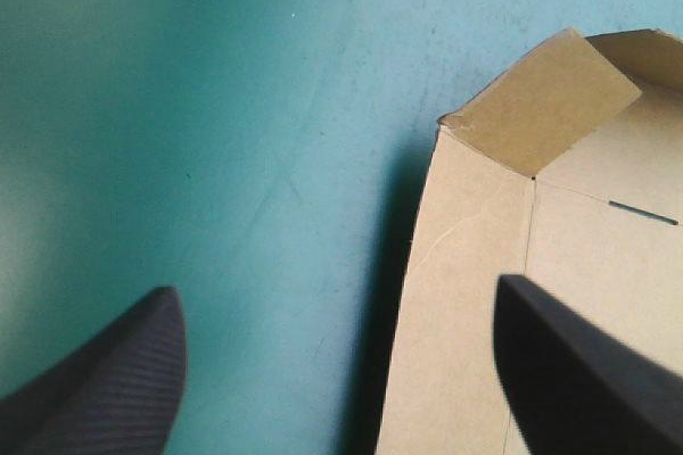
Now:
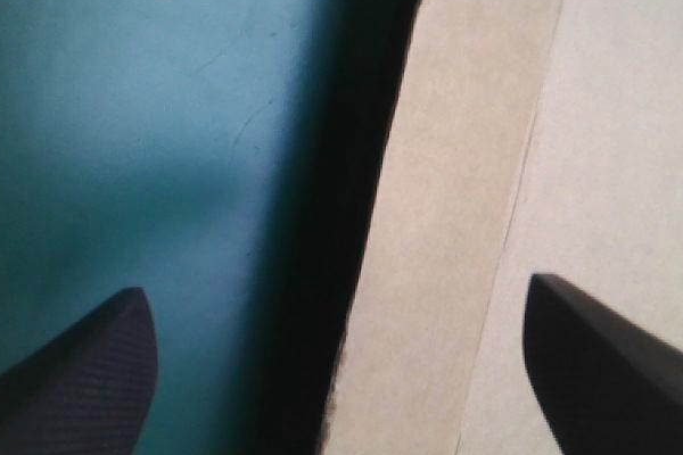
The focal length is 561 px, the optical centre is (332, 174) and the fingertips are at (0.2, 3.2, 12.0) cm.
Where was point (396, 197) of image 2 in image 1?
[402, 382]
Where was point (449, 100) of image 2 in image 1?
[435, 324]
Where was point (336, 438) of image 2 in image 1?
out of view
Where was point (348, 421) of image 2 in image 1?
out of view
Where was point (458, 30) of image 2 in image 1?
[435, 283]
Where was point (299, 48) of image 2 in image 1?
[350, 297]
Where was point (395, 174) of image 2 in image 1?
[400, 368]
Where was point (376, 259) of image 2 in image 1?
[390, 421]
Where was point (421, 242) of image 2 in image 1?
[426, 413]
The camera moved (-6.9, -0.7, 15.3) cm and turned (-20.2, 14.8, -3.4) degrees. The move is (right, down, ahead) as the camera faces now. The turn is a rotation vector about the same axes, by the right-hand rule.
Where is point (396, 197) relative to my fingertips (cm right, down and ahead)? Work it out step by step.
Match in image 1: (402, 382)
Lens distortion: small
With the camera's turn undone = (402, 382) rotated by (20.2, -14.8, 3.4) degrees = (249, 174)
Parallax in x = 249 - 396 = -147 px
Pixels from centre = 249 - 332 = -83 px
Depth = (focal length * move right - pixels from centre * move ahead) / parallax = (561 * (-6.9) - (-83) * 15.3) / (-147) = (-3870.9 - (-1269.9)) / (-147) = -2601 / (-147) = 17.7 cm
Right of the camera = (x - centre x) * depth / focal length = (396 - 332) * 17.7 / 561 = 2.0 cm
Down from the camera = (y - centre y) * depth / focal length = (197 - 174) * 17.7 / 561 = 0.7 cm
Offset = (right, down, depth) - fingertips = (2.0, 0.7, 17.7) - (0.2, 3.2, 12.0) = (1.8, -2.5, 5.7) cm
Between the fingers? no
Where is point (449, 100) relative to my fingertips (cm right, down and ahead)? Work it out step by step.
Match in image 1: (435, 324)
Lens distortion: small
With the camera's turn undone = (435, 324) rotated by (20.2, -14.8, 3.4) degrees = (284, 122)
Parallax in x = 284 - 449 = -165 px
Pixels from centre = 284 - 332 = -48 px
Depth = (focal length * move right - pixels from centre * move ahead) / parallax = (561 * (-6.9) - (-48) * 15.3) / (-165) = (-3870.9 - (-734.4)) / (-165) = -3136.5 / (-165) = 19.0 cm
Right of the camera = (x - centre x) * depth / focal length = (449 - 332) * 19.0 / 561 = 4.0 cm
Down from the camera = (y - centre y) * depth / focal length = (100 - 174) * 19.0 / 561 = -2.5 cm
Offset = (right, down, depth) - fingertips = (4.0, -2.5, 19.0) - (0.2, 3.2, 12.0) = (3.8, -5.7, 7.0) cm
Between the fingers? no
